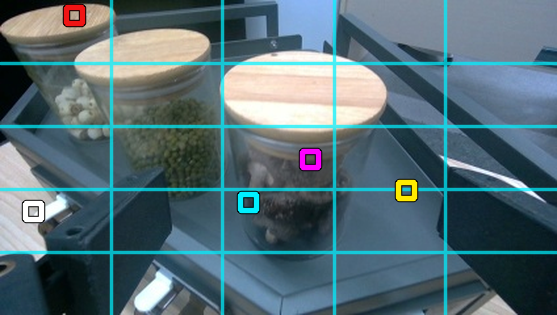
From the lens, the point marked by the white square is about 0.325 m away.
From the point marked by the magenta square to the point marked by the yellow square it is 0.110 m.
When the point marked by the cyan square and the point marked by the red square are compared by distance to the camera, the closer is the point marked by the cyan square.
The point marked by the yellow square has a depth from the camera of 0.182 m.
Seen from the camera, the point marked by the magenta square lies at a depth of 0.100 m.
